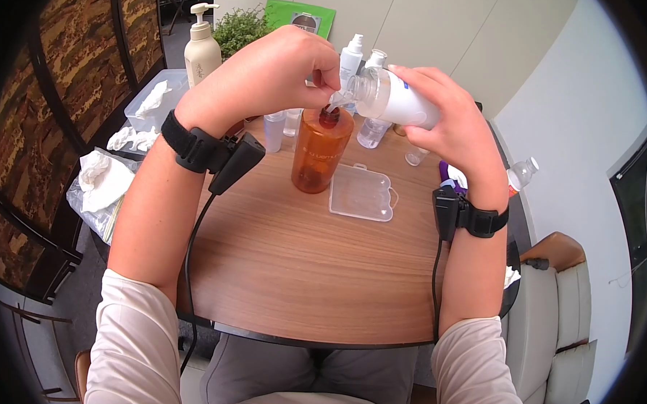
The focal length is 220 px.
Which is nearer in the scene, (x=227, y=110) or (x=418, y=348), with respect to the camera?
(x=227, y=110)

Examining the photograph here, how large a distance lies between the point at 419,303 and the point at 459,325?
0.287 feet

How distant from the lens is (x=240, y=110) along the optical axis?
0.164 metres

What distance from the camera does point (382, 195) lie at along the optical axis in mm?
392

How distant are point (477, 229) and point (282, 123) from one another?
0.324 meters

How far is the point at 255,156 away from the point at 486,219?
263 millimetres

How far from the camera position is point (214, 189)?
0.219 metres

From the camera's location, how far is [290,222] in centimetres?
34.3

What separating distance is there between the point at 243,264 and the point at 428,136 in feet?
0.963

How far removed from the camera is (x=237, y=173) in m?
0.218

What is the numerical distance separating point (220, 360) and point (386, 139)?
0.597m

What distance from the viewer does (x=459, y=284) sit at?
0.259 meters

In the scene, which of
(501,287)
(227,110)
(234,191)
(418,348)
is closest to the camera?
(227,110)

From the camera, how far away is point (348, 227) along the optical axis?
0.361 m

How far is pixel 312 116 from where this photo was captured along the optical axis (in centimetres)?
26.5

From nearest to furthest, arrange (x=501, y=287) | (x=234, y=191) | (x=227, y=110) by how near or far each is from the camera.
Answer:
(x=227, y=110), (x=501, y=287), (x=234, y=191)

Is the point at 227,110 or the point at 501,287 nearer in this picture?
the point at 227,110

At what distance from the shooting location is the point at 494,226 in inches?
8.06

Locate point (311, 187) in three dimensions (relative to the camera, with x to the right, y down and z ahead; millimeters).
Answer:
(-21, -25, 371)

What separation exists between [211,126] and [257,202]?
19.9 cm

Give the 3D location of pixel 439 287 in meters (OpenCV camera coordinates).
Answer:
(0.185, 0.135, 0.303)

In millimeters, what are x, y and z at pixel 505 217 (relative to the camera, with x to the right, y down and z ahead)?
(222, 19, 206)

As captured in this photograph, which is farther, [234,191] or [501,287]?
[234,191]
